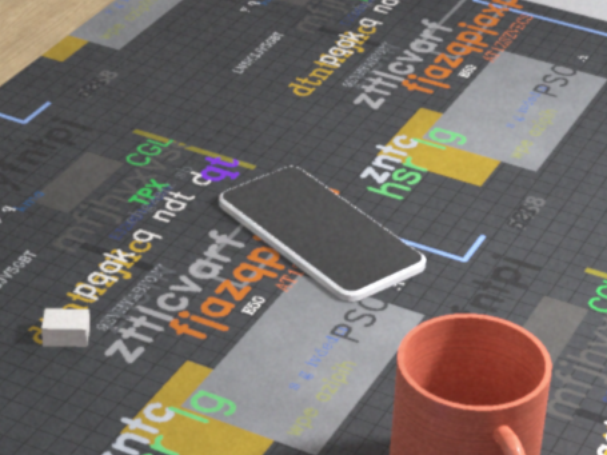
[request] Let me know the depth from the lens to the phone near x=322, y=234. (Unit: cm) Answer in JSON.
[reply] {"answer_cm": 125.3}
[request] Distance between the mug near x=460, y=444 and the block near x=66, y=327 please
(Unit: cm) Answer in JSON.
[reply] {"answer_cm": 28.6}
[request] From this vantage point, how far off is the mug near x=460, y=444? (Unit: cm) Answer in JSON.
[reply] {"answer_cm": 99.2}
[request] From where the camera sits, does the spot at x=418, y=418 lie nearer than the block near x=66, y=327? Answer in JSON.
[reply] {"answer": true}
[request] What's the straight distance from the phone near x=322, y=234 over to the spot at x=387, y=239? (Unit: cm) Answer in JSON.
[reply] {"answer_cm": 4.4}
